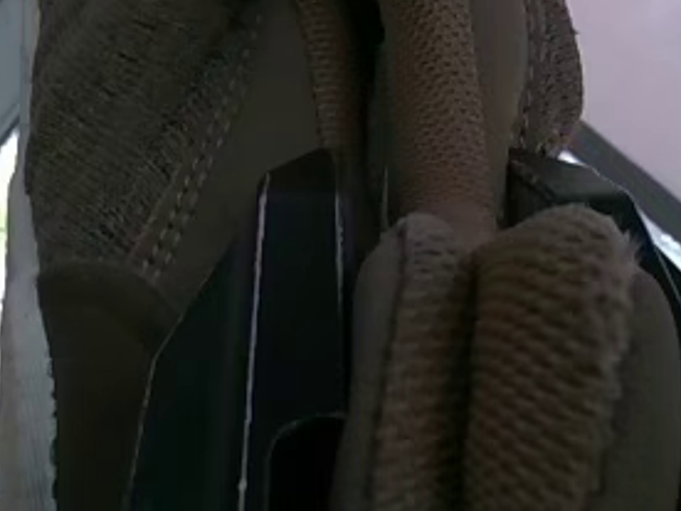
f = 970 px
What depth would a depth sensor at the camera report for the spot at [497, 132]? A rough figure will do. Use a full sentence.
The spot at [497, 132] is at a depth of 0.08 metres.

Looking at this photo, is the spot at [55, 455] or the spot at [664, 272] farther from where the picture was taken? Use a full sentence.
For the spot at [55, 455] versus the spot at [664, 272], the deeper object is the spot at [55, 455].

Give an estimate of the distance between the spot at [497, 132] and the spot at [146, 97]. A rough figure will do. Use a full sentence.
Going straight from the spot at [497, 132] to the spot at [146, 97] covers 0.05 metres.

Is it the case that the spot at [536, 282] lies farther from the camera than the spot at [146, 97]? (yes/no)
No.

